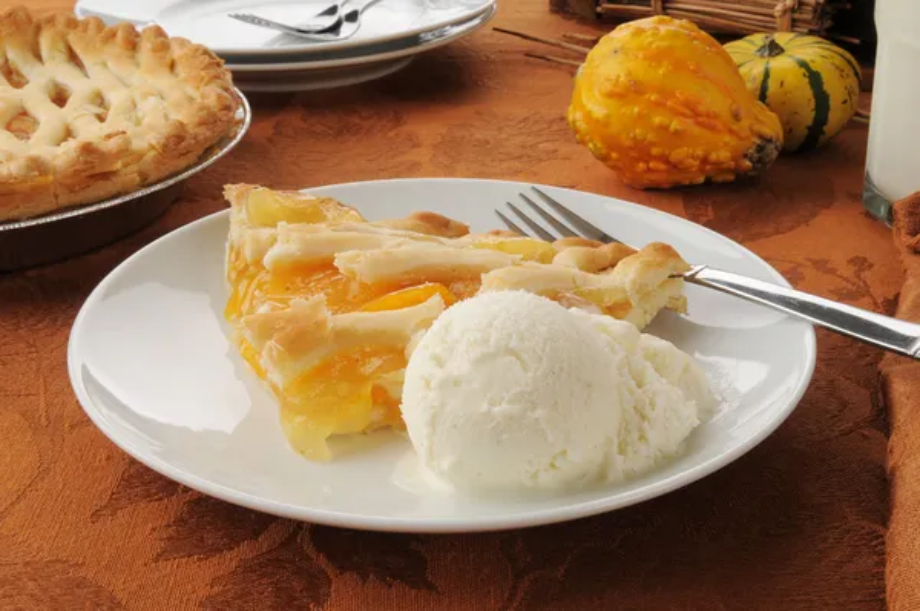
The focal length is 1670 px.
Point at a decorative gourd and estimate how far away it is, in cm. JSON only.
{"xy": [670, 108], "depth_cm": 61.3}
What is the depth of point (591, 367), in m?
0.432
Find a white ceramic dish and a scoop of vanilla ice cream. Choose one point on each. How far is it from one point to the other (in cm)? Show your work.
White ceramic dish: at (374, 481), depth ~ 43.6 cm
Scoop of vanilla ice cream: at (512, 396), depth ~ 42.4 cm
Gap in the image plane ~ 4.2 cm
Depth gap = 43.6 - 42.4 = 1.2 cm
Distance = sqrt(gap in the image plane**2 + depth gap**2) = sqrt(4.2**2 + 1.2**2) = 4.4 cm
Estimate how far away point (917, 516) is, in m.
0.425
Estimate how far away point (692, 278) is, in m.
0.506
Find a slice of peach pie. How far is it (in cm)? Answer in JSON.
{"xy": [390, 295], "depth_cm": 48.0}
